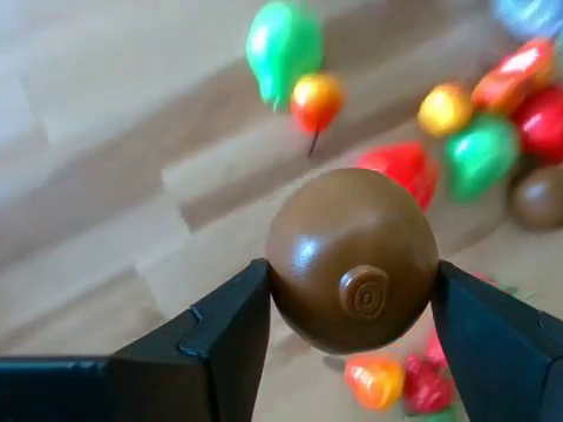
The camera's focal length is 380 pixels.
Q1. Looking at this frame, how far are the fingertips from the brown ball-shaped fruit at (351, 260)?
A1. 2.1cm.

